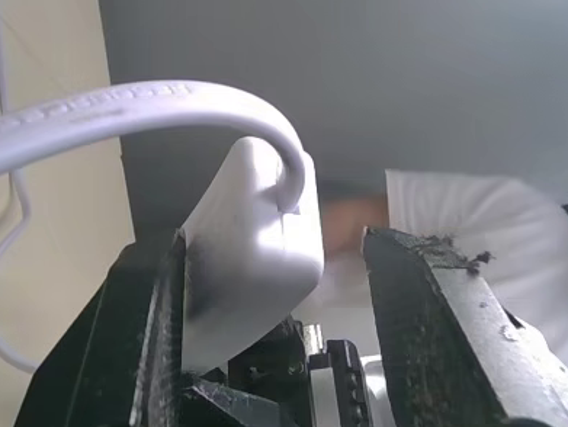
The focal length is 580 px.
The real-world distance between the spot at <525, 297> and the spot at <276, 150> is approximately 87.6cm.
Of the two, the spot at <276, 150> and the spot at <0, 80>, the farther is the spot at <0, 80>.
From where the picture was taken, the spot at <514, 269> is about 87.9cm away.
